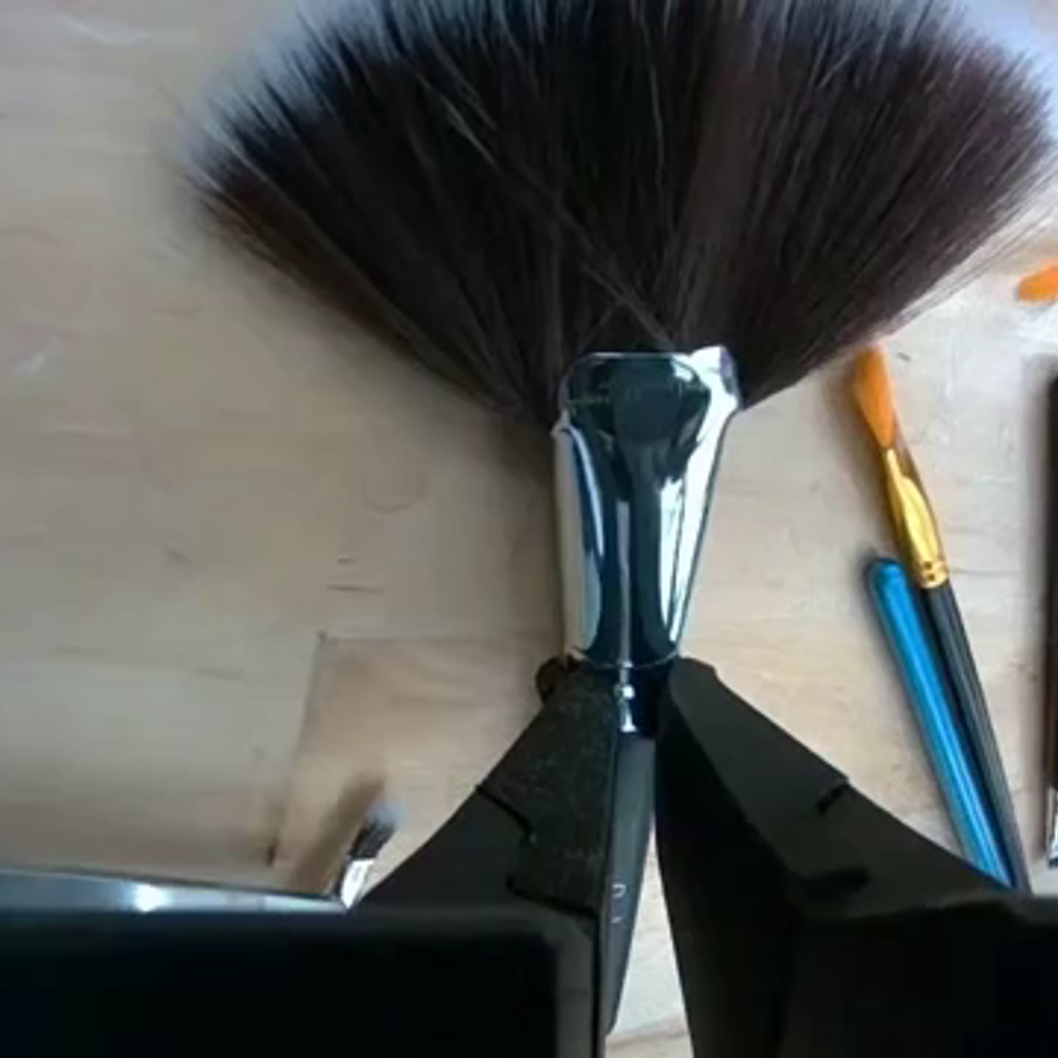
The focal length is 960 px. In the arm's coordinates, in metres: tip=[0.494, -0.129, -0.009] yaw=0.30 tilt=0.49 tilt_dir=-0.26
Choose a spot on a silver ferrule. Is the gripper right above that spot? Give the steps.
Silver ferrule: at (636, 515)
Where the gripper would land: (589, 660)
Error right in the image ≈ 0.000 m
Error up in the image ≈ 0.025 m
Image right, in the arm's axes = (cos(yaw), sin(yaw)) = (cos(0.30), sin(0.30)) = (0.955, 0.296)
Image up, in the arm's axes = (-sin(yaw), cos(yaw)) = (-0.296, 0.955)
Move = error right × image right + error up × image up = 0.000 × (0.955, 0.296) + 0.025 × (-0.296, 0.955) = (-0.007, 0.024) m
New position = tip + move = (0.494, -0.129) + (-0.007, 0.024) = (0.487, -0.105) m
Length of the move = √((-0.007)² + 0.024²) = 0.025 m
Lined up (within 0.02 m)? 0.025 ≥ 0.02, so no
